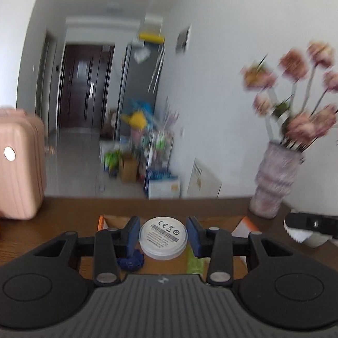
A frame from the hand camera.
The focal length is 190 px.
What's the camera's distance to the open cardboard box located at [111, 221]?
~357 mm
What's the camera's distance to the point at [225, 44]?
~1159 mm
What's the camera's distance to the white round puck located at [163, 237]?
~130 mm
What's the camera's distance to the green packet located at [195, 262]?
~334 mm
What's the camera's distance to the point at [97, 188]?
~2025 mm
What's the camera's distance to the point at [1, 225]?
~315 mm
